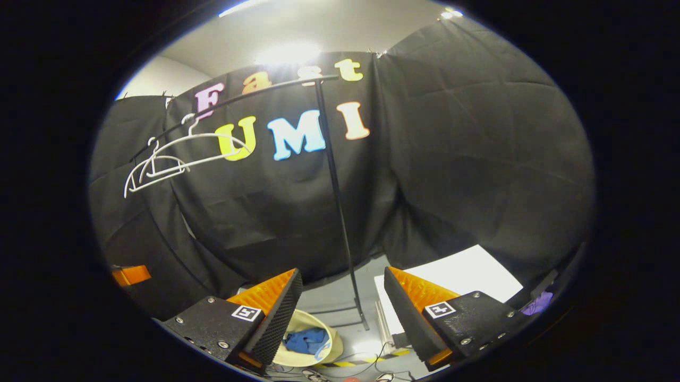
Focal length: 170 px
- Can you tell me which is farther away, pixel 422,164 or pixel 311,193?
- Pixel 311,193
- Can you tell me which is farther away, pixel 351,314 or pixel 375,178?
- Pixel 375,178
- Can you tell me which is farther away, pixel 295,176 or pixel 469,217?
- Pixel 295,176
